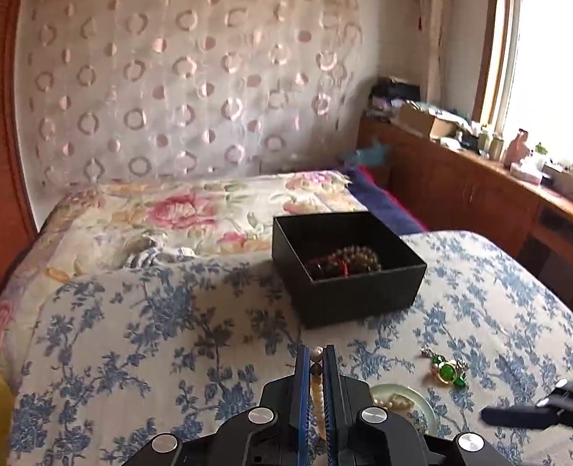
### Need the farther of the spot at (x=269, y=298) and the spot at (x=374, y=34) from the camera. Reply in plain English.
The spot at (x=374, y=34) is further away.

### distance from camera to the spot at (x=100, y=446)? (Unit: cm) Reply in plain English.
Maybe 15.8 centimetres.

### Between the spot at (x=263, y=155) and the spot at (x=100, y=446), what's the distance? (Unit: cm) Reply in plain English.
Close to 211.5 centimetres.

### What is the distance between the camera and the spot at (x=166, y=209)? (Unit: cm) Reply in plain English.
That's 114.8 centimetres.

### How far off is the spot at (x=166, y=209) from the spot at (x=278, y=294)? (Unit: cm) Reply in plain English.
Roughly 95.8 centimetres in a straight line.

